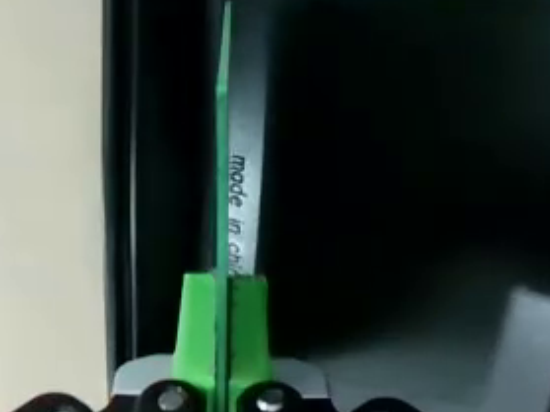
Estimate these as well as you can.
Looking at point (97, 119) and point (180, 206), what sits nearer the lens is point (180, 206).
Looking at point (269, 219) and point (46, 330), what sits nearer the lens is point (269, 219).
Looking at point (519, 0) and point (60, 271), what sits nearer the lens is point (519, 0).
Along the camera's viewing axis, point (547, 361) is 16 centimetres out.
